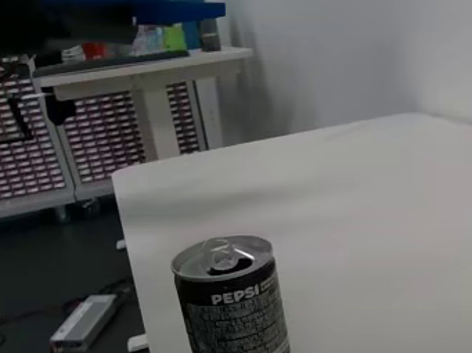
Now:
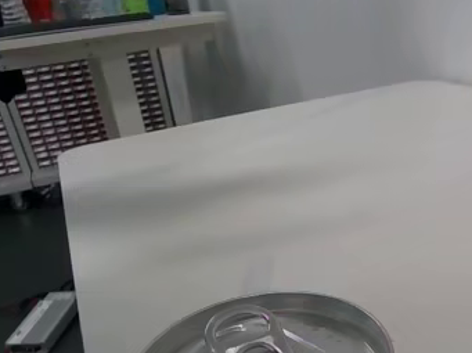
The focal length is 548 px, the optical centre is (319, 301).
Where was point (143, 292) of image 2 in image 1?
hidden
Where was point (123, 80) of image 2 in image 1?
[162, 109]
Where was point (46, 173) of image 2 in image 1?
[88, 188]
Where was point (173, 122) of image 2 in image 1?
[206, 146]
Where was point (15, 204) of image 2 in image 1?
[59, 216]
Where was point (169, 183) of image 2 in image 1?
[197, 196]
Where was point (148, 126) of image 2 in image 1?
[183, 149]
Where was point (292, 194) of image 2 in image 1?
[286, 204]
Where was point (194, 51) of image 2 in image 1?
[226, 80]
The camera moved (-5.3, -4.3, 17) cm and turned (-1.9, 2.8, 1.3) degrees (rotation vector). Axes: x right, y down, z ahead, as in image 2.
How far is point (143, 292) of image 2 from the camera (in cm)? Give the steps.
Match in image 1: hidden, so can't triangulate
Depth by eye ≈ 35.7 cm
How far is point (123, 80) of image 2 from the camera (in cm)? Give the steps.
Match in image 1: (162, 109)
Lens distortion: small
Corrected for the turn = (162, 109) rotated by (1.9, -2.8, -1.3) degrees = (126, 89)
Disparity in y = 89 - 80 = 9 px, too small to triangulate
Depth by eye ≈ 144.2 cm
